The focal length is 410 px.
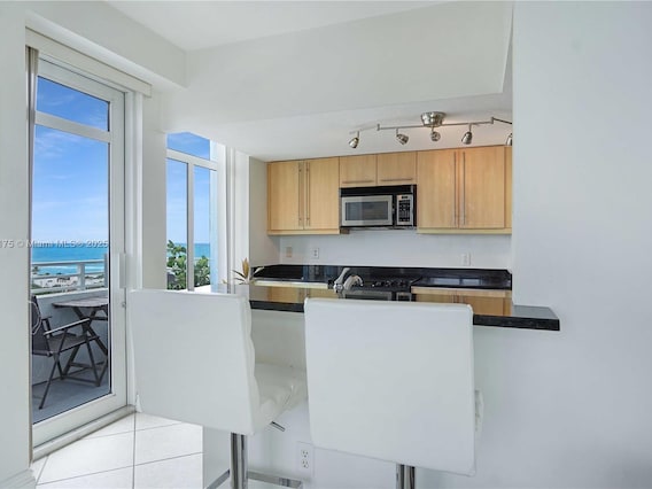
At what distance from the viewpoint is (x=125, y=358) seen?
3095 mm

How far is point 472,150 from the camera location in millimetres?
3852

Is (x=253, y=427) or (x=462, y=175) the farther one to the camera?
(x=462, y=175)

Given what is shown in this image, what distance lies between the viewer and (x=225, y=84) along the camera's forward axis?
3.03 meters

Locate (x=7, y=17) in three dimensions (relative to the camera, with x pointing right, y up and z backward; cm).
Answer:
(-155, 111, -202)

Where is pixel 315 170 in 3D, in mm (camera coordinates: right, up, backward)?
(-116, 795, -4423)

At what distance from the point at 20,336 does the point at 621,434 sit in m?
2.62

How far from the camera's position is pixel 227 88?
3.03 metres

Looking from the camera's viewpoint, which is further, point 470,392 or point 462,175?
point 462,175

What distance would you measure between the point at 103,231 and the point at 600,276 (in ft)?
9.74

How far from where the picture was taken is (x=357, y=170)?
4.25m

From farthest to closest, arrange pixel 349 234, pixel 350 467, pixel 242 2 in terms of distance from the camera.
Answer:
pixel 349 234, pixel 242 2, pixel 350 467

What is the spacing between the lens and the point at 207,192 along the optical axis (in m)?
4.06

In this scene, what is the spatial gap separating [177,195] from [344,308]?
294cm

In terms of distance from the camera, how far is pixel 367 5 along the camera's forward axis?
251 cm

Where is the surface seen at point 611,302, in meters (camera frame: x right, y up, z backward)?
(0.92, -0.19, -1.32)

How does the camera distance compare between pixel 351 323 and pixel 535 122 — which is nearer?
pixel 351 323

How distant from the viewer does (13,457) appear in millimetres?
2017

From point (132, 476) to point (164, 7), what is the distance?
2.73m

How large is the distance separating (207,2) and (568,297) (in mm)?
2489

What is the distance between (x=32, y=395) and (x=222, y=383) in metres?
1.91

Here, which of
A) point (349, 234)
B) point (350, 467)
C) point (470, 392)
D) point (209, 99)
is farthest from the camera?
point (349, 234)

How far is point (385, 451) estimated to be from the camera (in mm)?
1178
